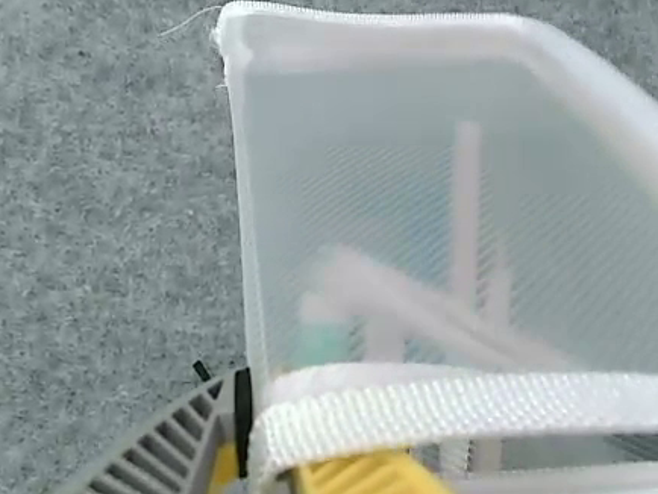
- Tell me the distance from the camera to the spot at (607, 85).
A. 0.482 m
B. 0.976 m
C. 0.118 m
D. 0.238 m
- D
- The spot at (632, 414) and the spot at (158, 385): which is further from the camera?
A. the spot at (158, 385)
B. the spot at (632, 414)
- A
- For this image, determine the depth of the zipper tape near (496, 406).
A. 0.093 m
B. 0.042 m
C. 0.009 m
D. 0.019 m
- A
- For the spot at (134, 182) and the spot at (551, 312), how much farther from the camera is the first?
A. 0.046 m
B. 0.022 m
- A
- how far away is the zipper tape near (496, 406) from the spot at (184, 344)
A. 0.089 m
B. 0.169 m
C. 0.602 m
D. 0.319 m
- B
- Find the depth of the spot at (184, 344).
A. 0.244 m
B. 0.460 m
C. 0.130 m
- A
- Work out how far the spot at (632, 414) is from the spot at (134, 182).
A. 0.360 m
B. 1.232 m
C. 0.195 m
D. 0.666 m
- C
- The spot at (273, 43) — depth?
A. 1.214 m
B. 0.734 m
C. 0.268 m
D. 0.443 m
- C
